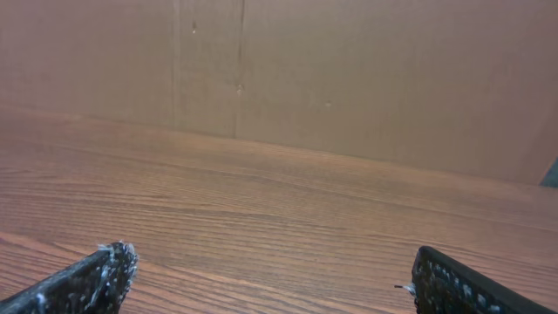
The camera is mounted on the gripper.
The estimated depth of the surface at (444, 122) from the camera is 0.58 m.
In camera coordinates, the surface at (524, 120) has a depth of 0.55 m.
Between the surface at (439, 243) and the surface at (402, 250), the distance is 0.07 m.
Between the surface at (381, 33) and the surface at (524, 120), the distance is 0.33 m.
From the lens, the surface at (494, 105) is about 0.55 m away.
Of the surface at (402, 250) and the surface at (367, 33), the one nearer the lens is the surface at (402, 250).
The photo places the surface at (439, 243) at a depth of 0.39 m.
The surface at (367, 33) and the surface at (444, 122) are 0.24 m apart.
